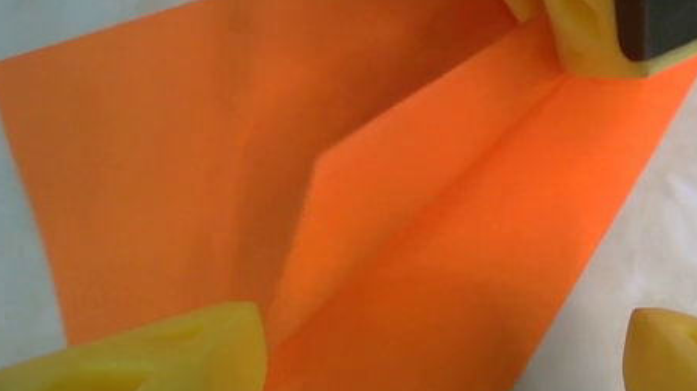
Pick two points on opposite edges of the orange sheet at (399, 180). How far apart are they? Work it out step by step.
Real size ≈ 13.9 cm
Edges: (55, 285), (684, 95)
Apparent size = √((684 - 55)² + (285 - 95)²) = 657 px
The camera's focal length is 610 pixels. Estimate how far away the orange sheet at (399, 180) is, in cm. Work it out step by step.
Distance = focal length · real size / apparent size = 610 · 13.9 / 657 = 12.9 cm
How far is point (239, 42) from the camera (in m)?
0.134
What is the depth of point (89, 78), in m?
0.136
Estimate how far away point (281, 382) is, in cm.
12.3
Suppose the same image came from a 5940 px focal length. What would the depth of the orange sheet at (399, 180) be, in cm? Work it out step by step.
Distance = focal length · real size / apparent size = 5940 · 13.9 / 657 = 125.7 cm
